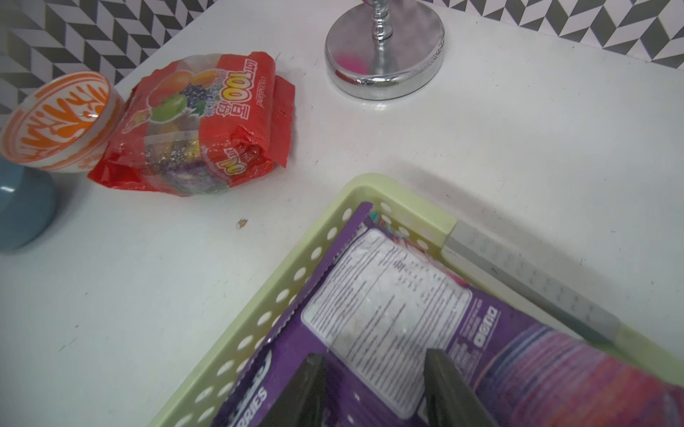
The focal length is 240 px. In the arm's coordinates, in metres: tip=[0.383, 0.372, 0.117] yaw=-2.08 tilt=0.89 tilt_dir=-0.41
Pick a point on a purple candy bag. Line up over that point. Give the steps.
Purple candy bag: at (389, 306)
Going straight down, the gripper lands at: (363, 357)
Gap right in the image ≈ 0.013 m
Gap up in the image ≈ 0.021 m
Image right, in the arm's axes = (cos(yaw), sin(yaw)) = (cos(-2.08), sin(-2.08)) = (-0.487, -0.873)
Image up, in the arm's axes = (-sin(yaw), cos(yaw)) = (0.873, -0.487)
Move = gap right * image right + gap up * image up = 0.013 * (-0.487, -0.873) + 0.021 * (0.873, -0.487) = (0.012, -0.022) m
Target = tip + move = (0.383, 0.372) + (0.012, -0.022) = (0.395, 0.350) m
Length of the move = sqrt(0.012^2 + (-0.022)^2) = 0.025 m
Already lined up (within 0.02 m)? 0.025 >= 0.02, so no
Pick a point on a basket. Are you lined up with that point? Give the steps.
Basket: at (389, 184)
Going straight down, the gripper lands at: (363, 357)
Gap right in the image ≈ 0.016 m
Gap up in the image ≈ 0.088 m
Image right, in the arm's axes = (cos(yaw), sin(yaw)) = (cos(-2.08), sin(-2.08)) = (-0.487, -0.873)
Image up, in the arm's axes = (-sin(yaw), cos(yaw)) = (0.873, -0.487)
Move = gap right * image right + gap up * image up = 0.016 * (-0.487, -0.873) + 0.088 * (0.873, -0.487) = (0.069, -0.057) m
Target = tip + move = (0.383, 0.372) + (0.069, -0.057) = (0.452, 0.315) m
Length of the move = sqrt(0.069^2 + (-0.057)^2) = 0.089 m
Lined up (within 0.02 m)? 0.089 >= 0.02, so no
